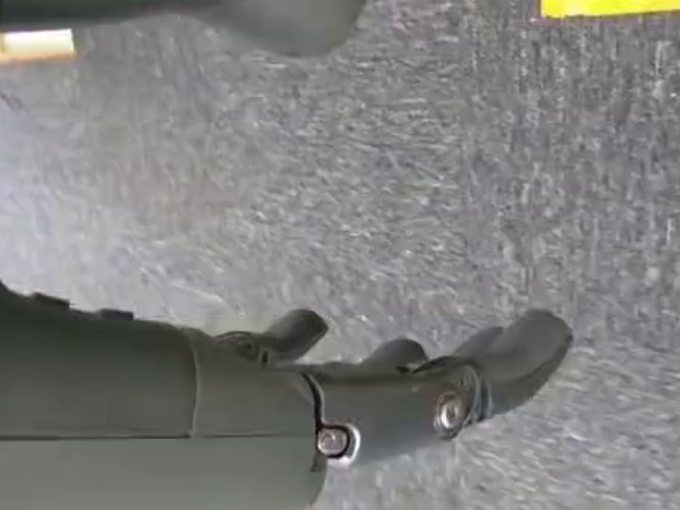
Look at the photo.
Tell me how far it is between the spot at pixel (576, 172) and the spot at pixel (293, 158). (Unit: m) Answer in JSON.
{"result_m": 0.434}
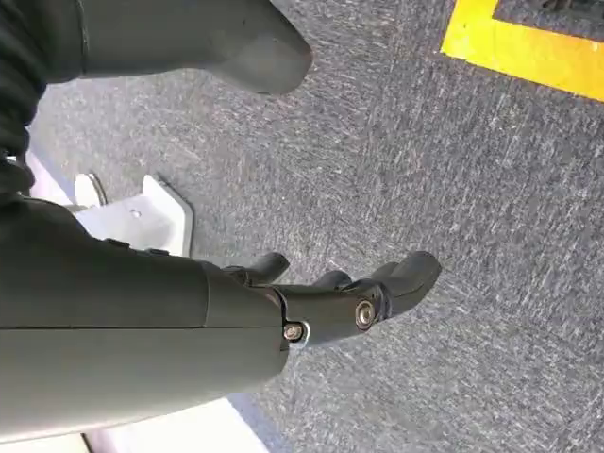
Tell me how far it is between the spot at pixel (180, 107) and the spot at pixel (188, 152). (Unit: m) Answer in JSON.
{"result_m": 0.127}
